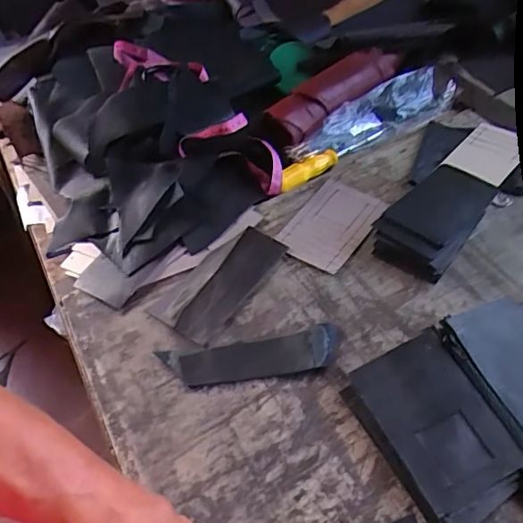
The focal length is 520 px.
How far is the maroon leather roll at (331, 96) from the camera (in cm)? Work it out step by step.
Edges: (272, 138), (392, 53)
Real size: about 22.4 cm
Apparent size = sqrt((392 - 272)^2 + (138 - 53)^2) = 147 px
Depth = focal length * real size / apparent size = 520 * 22.4 / 147 = 79.2 cm
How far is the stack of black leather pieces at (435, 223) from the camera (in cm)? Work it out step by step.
Edges: (463, 172), (400, 261)
Real size: about 12.5 cm
Apparent size = sqrt((463 - 400)^2 + (261 - 172)^2) = 109 px
Depth = focal length * real size / apparent size = 520 * 12.5 / 109 = 59.6 cm
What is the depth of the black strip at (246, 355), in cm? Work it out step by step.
Edges: (169, 369), (338, 340)
Real size: about 16.8 cm
Apparent size = sqrt((338 - 169)^2 + (369 - 340)^2) = 171 px
Depth = focal length * real size / apparent size = 520 * 16.8 / 171 = 51.1 cm
